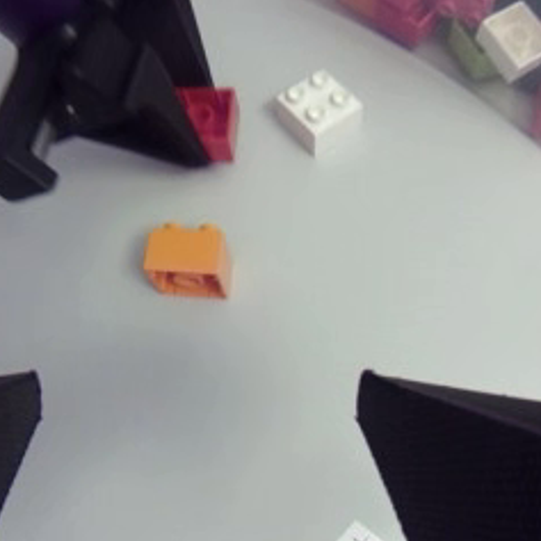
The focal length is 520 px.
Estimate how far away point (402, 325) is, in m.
0.215
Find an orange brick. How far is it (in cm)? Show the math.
Pixel: (188, 256)
Endpoints: (144, 261), (229, 261)
Apparent size = 229 - 144 = 85 px
Real size ≈ 3.5 cm
Distance = focal length * real size / apparent size = 520 * 3.5 / 85 = 21.4 cm
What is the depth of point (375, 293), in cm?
22.3
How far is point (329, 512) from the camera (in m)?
0.189
